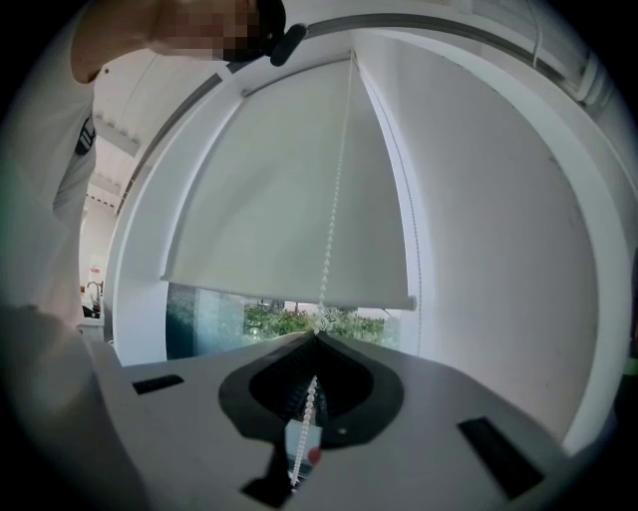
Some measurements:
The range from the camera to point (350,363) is 69 mm.
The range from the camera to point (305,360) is 86 mm.
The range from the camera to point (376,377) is 52 mm.
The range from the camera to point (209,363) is 52 mm.
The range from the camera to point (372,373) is 55 mm.
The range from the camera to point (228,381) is 44 mm.
